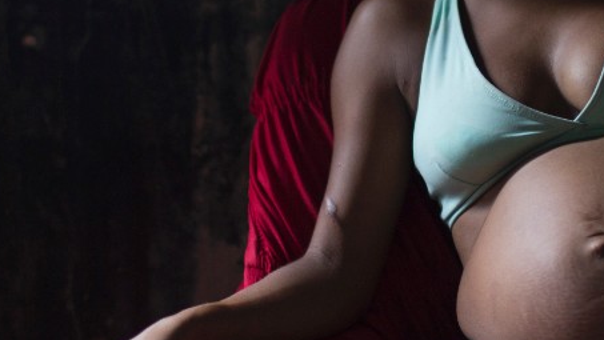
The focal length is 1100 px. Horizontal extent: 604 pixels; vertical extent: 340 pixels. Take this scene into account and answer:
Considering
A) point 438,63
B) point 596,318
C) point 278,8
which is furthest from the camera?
point 278,8

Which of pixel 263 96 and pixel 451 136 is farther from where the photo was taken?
pixel 263 96

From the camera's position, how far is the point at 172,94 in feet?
6.89

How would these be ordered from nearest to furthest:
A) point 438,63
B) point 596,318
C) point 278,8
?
1. point 596,318
2. point 438,63
3. point 278,8

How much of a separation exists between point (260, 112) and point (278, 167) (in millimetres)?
101

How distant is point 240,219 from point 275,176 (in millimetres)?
457

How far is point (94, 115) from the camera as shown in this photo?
82.8 inches

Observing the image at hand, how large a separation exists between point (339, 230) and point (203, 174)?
2.16ft

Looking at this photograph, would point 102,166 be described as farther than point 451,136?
Yes

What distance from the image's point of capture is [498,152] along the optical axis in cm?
144

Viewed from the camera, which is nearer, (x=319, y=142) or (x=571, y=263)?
(x=571, y=263)

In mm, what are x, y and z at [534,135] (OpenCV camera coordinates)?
(301, -45, 1416)

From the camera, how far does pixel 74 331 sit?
7.13 ft

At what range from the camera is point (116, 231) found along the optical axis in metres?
2.15

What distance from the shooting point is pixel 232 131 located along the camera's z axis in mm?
2122

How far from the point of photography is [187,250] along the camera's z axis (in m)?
2.16

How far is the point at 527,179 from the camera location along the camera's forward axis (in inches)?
55.3

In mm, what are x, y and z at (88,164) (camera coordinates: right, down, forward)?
(-399, -12, 2121)

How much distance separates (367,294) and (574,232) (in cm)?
35

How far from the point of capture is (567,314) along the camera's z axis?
4.25 ft

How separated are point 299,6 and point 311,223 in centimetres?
38

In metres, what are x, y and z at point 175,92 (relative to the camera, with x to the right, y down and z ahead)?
(-0.24, -0.15, 2.10)

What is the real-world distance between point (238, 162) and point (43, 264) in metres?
0.41
